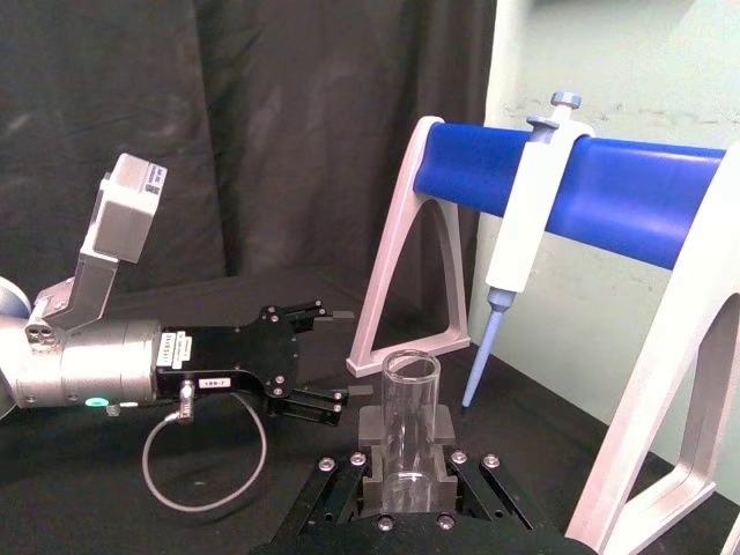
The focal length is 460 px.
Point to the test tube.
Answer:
(411,399)

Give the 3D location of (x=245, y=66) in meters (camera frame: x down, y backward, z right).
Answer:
(-0.307, -0.655, -0.179)

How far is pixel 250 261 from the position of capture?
772mm

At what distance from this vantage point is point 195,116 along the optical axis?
25.19 inches

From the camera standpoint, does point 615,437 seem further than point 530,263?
No

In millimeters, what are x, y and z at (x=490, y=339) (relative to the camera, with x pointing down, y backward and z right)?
(45, -338, 90)

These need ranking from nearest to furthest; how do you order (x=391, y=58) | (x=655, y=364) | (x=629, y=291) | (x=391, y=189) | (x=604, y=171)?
(x=655, y=364)
(x=604, y=171)
(x=629, y=291)
(x=391, y=58)
(x=391, y=189)

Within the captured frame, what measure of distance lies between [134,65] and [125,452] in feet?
1.56

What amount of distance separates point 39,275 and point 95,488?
39.3 centimetres

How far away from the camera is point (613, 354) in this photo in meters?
0.74

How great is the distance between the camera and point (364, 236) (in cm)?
83.1

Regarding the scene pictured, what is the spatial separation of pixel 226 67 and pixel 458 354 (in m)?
0.51

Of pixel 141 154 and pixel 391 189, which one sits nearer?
pixel 141 154

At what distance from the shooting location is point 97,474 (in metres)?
0.36

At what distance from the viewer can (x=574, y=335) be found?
793 millimetres

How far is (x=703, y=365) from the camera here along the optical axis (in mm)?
306

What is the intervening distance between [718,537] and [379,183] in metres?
0.64

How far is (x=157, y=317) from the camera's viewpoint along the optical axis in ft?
2.03
